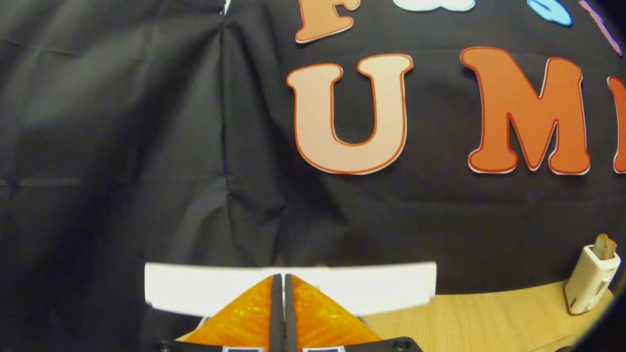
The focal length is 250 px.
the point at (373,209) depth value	58.3 cm
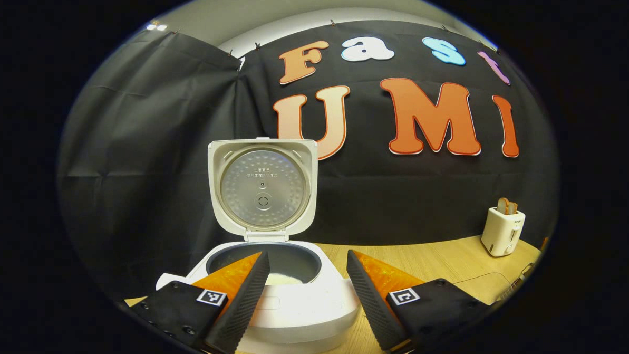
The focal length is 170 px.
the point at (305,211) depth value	39.3 cm
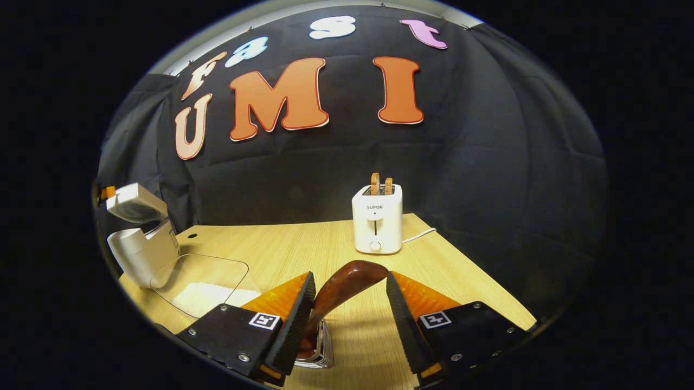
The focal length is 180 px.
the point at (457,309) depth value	6.3 cm
